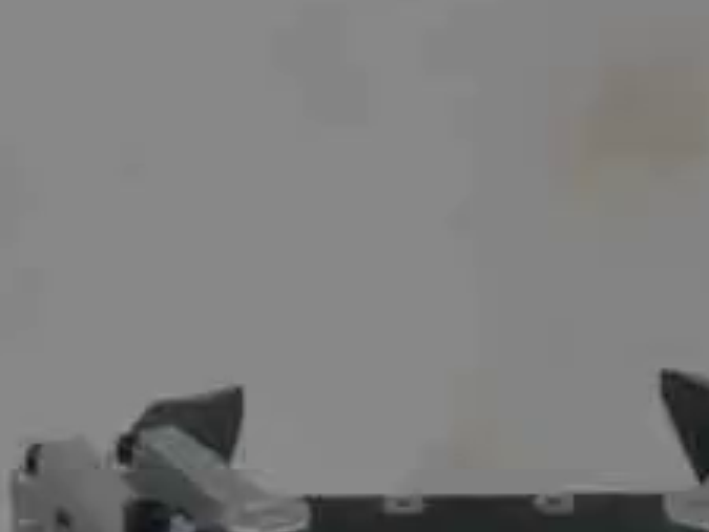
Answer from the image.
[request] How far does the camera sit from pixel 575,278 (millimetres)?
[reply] Maybe 594mm.
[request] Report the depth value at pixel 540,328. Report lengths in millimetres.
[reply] The depth is 598mm.
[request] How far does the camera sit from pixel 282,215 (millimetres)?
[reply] Maybe 589mm.
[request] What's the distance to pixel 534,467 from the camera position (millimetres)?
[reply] Depth: 606mm.
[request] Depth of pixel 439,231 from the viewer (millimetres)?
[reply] That's 591mm.
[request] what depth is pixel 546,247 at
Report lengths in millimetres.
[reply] Looks like 592mm.
